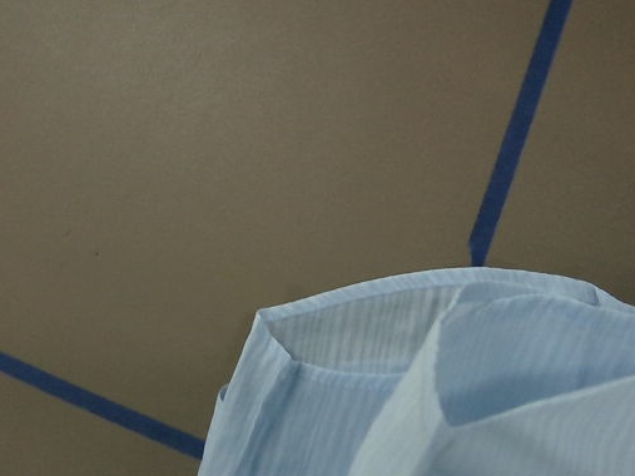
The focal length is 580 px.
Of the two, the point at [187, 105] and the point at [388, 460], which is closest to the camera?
the point at [388, 460]
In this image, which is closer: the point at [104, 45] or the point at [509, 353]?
the point at [509, 353]
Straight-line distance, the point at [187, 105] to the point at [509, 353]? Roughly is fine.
around 20 cm
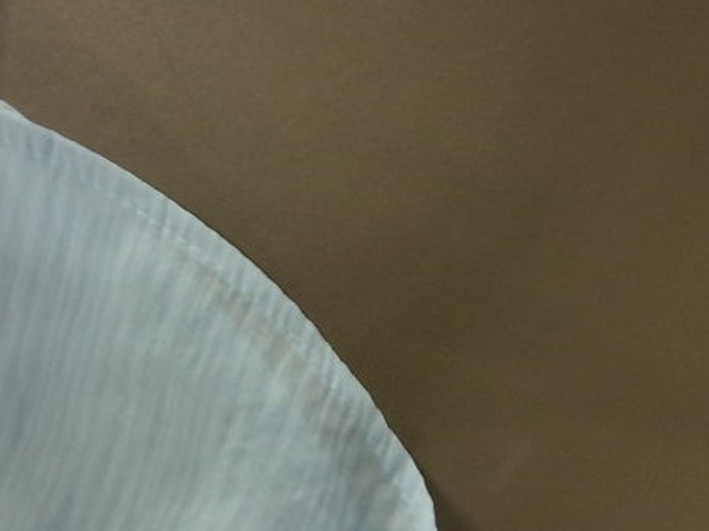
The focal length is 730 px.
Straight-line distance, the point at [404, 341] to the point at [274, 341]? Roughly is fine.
around 3 cm
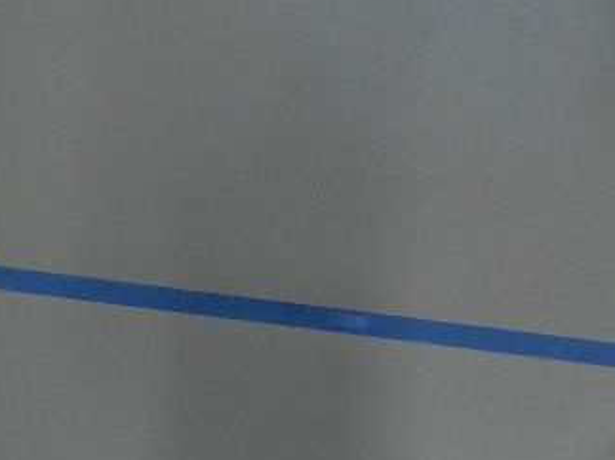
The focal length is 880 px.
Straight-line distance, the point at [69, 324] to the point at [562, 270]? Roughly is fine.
around 21 cm
